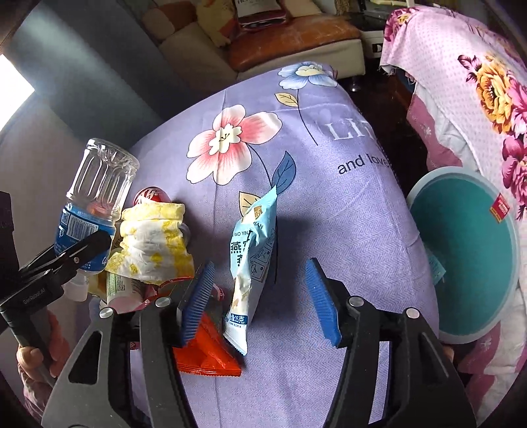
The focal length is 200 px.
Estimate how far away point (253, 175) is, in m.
0.24
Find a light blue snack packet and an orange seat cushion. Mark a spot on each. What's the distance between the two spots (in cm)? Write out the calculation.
Light blue snack packet: pixel (253, 235), depth: about 15.1 cm
Orange seat cushion: pixel (297, 40), depth: about 63.8 cm
Difference in the image plane: about 78.1 cm
Depth difference = 63.8 - 15.1 = 48.7 cm
Distance = sqrt(difference in the image plane^2 + depth difference^2) = sqrt(78.1^2 + 48.7^2) = 92.0 cm
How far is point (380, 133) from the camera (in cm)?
78.4
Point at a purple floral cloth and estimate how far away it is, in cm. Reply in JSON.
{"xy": [286, 128], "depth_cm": 25.8}
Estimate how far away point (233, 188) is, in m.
0.25
